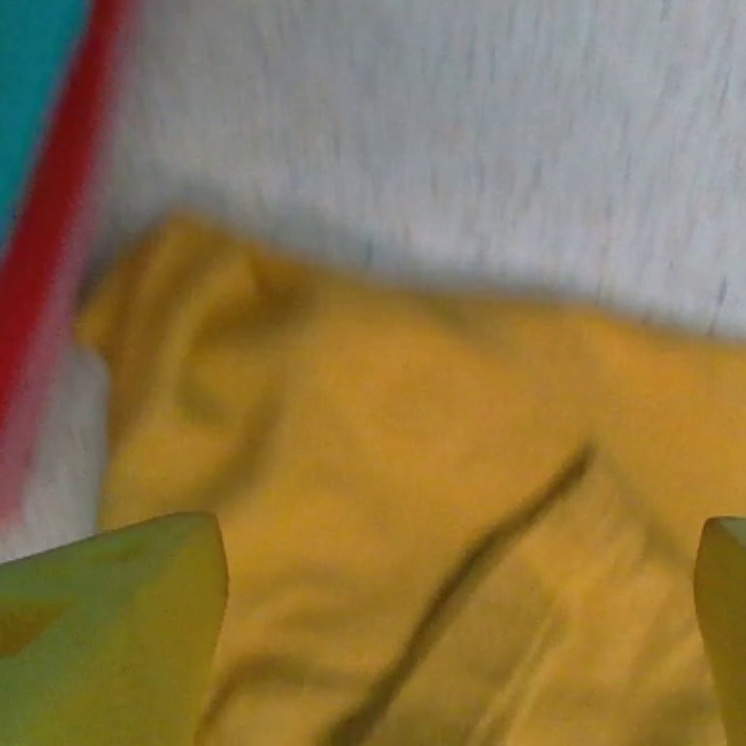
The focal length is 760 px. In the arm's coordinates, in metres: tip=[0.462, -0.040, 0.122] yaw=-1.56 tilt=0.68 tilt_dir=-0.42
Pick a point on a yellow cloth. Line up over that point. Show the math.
Yellow cloth: pixel (462, 489)
Where the gripper would land: (342, 475)
Offset right in the picture ≈ 0.032 m
Offset up in the picture ≈ -0.005 m
Picture right, in the arm's axes = (cos(yaw), sin(yaw)) = (cos(-1.56), sin(-1.56)) = (0.011, -1.000)
Picture up, in the arm's axes = (-sin(yaw), cos(yaw)) = (1.000, 0.011)
Move = offset right × picture right + offset up × picture up = 0.032 × (0.011, -1.000) + (-0.005) × (1.000, 0.011) = (-0.005, -0.032) m
Target = tip + move = (0.462, -0.040) + (-0.005, -0.032) = (0.457, -0.072) m
Distance to move = √((-0.005)² + (-0.032)²) = 0.032 m
Lined up before the move (within 0.02 m)? 0.032 ≥ 0.02, so no
